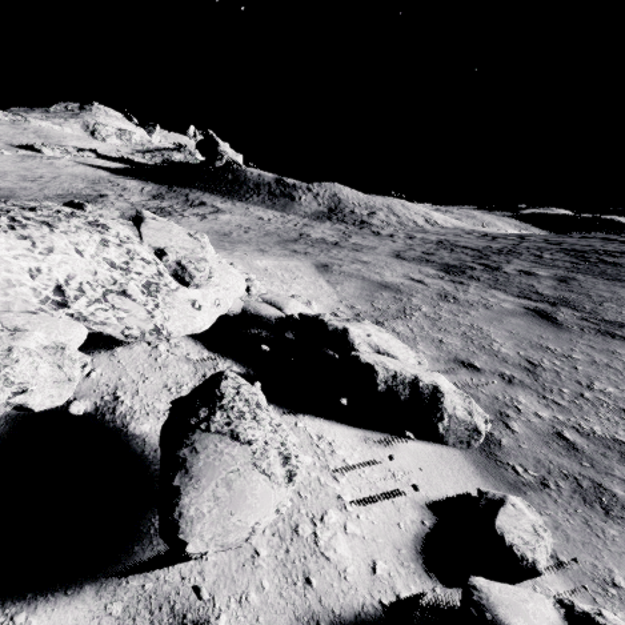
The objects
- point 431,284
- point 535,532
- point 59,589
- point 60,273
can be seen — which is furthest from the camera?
point 431,284

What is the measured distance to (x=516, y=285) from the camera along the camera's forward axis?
30.9 feet

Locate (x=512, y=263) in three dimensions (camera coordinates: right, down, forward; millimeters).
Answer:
(5663, -1473, 12487)

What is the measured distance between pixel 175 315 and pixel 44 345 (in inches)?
43.3

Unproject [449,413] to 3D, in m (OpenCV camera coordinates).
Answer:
(1.08, 0.78, 3.54)

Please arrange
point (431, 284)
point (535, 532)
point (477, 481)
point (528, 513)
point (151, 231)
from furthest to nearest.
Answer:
1. point (431, 284)
2. point (151, 231)
3. point (477, 481)
4. point (528, 513)
5. point (535, 532)

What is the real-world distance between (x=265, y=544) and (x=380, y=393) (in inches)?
60.3

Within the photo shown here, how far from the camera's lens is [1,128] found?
36.5 meters

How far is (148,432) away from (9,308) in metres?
1.05

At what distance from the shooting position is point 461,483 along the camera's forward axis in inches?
123

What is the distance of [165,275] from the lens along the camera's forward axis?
315 cm

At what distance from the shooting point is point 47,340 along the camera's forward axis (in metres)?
1.97

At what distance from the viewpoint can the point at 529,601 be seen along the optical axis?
78.4 inches

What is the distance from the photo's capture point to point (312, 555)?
2.17 metres

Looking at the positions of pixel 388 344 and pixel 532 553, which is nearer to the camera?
pixel 532 553

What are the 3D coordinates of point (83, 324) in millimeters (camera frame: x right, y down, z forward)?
(-1307, 61, 2358)

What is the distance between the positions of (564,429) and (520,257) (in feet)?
36.1

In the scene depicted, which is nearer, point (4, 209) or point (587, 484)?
point (4, 209)

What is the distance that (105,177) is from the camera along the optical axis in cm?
3077

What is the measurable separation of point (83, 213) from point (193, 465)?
7.57 feet

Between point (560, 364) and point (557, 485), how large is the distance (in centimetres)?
245

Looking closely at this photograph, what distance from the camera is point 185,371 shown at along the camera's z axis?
3.25 metres

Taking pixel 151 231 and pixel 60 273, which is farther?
pixel 151 231
